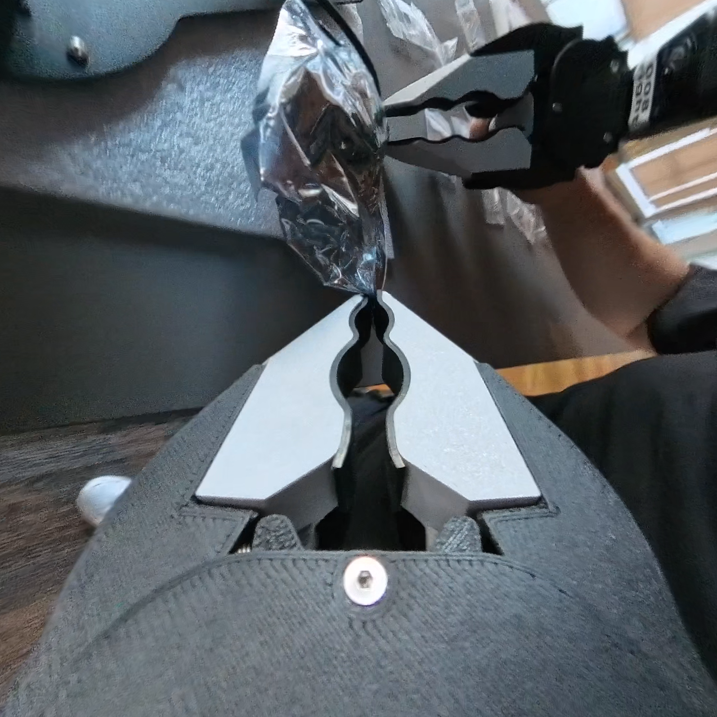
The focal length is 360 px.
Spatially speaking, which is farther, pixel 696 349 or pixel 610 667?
pixel 696 349

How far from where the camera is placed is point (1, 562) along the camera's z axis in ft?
2.81

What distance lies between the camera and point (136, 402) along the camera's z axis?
0.12m

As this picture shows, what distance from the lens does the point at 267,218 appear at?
0.16m

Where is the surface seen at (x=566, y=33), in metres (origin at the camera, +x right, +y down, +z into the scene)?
(0.126, -0.198, 0.196)

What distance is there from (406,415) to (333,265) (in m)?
0.07

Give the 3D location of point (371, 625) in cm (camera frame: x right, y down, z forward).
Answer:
(0.2, 3.3, 4.9)

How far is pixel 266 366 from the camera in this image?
9.7 centimetres

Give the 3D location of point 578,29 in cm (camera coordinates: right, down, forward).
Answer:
(13.4, -20.1, 19.6)

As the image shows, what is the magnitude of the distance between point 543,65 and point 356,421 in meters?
0.26

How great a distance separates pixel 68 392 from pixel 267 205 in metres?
0.10

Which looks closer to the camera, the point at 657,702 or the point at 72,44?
the point at 657,702

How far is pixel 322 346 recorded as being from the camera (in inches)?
4.09

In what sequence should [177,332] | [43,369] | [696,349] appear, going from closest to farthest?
1. [43,369]
2. [177,332]
3. [696,349]

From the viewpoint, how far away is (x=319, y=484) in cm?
7.2

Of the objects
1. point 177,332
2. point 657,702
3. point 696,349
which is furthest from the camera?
point 696,349

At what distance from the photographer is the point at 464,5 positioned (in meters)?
0.34

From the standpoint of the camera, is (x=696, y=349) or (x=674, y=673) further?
(x=696, y=349)

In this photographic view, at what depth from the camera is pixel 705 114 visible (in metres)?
0.15

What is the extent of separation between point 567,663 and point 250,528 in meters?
0.05

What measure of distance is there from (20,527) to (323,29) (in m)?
1.16

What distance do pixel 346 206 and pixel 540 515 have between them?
105 mm

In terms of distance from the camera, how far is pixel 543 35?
196 mm
